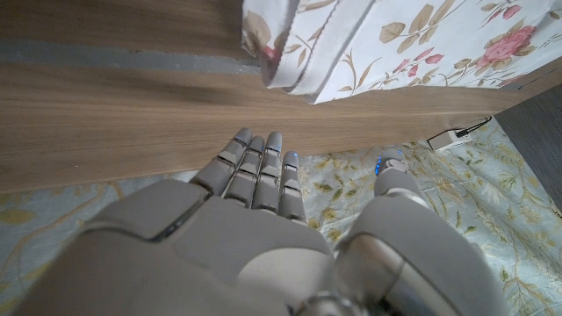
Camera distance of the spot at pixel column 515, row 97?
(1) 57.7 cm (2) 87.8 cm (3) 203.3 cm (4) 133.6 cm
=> 1
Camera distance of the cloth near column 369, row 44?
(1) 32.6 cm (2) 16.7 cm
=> 2
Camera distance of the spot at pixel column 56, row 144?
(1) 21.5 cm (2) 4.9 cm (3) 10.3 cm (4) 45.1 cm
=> 1
